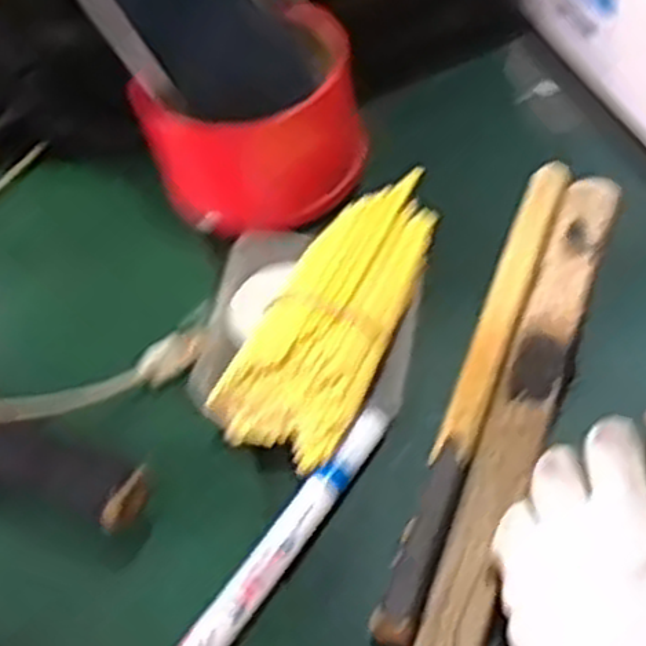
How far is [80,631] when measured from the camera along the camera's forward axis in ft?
1.339

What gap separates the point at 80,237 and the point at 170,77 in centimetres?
9.8

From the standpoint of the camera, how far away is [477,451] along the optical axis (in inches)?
15.79

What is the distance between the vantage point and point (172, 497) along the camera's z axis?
43.4cm

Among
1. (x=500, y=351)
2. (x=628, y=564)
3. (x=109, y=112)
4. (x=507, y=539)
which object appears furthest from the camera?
(x=109, y=112)

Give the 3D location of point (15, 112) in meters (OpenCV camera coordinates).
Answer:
(-0.159, -0.109, 0.574)

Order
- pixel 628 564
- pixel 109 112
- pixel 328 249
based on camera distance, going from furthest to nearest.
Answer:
pixel 109 112, pixel 328 249, pixel 628 564

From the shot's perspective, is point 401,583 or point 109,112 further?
point 109,112

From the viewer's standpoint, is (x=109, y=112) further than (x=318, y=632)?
Yes

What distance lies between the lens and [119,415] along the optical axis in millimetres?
451

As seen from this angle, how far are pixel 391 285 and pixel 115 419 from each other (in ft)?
0.458

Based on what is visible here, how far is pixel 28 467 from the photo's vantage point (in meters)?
0.435

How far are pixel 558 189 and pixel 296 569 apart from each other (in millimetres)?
234

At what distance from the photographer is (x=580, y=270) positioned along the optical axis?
0.453m

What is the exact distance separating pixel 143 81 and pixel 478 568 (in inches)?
11.42

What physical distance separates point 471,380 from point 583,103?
0.729 feet

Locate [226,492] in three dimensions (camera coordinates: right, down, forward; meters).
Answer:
(-0.042, 0.077, 0.434)

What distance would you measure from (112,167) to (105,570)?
0.237 meters

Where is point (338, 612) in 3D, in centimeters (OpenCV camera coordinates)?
(0.6, 12.3, 39.5)

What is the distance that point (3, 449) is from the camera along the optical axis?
0.436 m

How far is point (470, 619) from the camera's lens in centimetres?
36.0

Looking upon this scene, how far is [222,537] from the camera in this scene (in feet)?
1.385

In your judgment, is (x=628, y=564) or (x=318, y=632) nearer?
(x=628, y=564)
